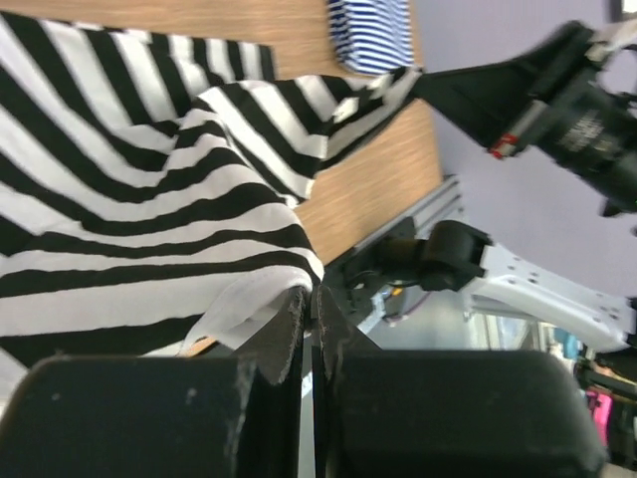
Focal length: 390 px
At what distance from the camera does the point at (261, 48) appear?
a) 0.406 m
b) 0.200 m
a)
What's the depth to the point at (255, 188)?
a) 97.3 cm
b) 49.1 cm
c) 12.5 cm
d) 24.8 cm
d)
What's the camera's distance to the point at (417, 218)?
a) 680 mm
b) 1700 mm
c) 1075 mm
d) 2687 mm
a)
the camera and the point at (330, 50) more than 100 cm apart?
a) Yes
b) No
b)
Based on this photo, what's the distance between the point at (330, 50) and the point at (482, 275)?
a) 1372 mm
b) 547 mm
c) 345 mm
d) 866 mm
c)
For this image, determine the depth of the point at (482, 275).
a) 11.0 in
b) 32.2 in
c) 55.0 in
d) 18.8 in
d)
